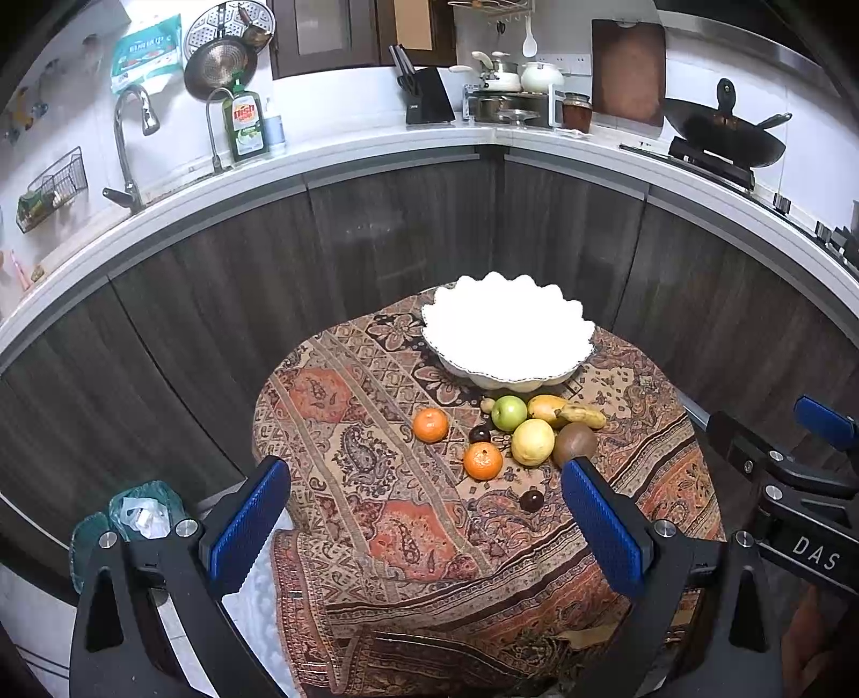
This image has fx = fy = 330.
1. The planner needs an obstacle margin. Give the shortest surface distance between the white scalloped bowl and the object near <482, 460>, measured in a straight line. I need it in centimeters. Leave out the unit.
8.3
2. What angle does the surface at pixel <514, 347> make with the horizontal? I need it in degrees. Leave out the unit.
2
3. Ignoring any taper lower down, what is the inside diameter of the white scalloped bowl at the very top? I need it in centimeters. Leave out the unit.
26.5
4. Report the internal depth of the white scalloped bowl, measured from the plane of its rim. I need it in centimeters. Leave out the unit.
5.8
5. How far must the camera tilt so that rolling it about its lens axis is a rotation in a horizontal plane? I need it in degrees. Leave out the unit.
49
